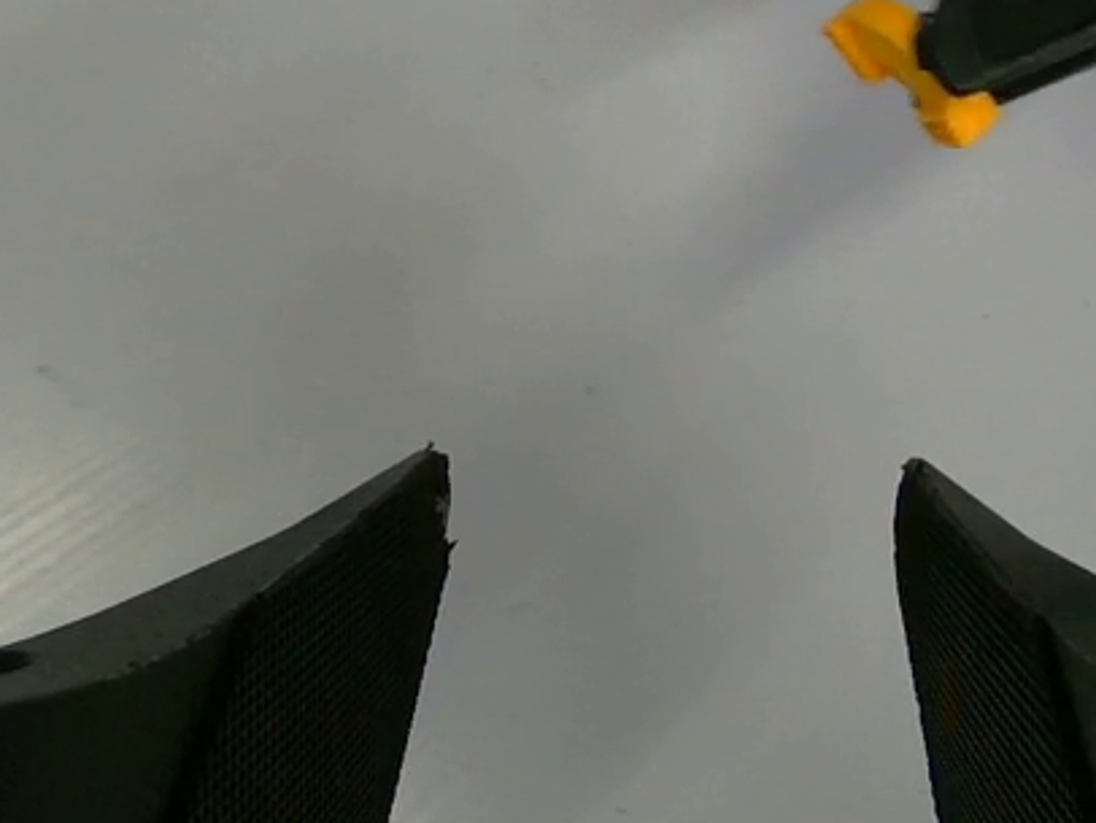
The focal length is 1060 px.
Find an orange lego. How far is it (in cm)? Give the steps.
Pixel: (905, 66)
Edge pixels: (850, 7), (980, 136)
Apparent span = sqrt((980 - 850)**2 + (136 - 7)**2) = 183 px
True span ~ 3.6 cm
Distance = focal length * true span / apparent span = 1060 * 3.6 / 183 = 20.9 cm
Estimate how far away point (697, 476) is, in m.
0.385
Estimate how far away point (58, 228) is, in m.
0.307
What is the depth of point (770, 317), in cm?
40.9
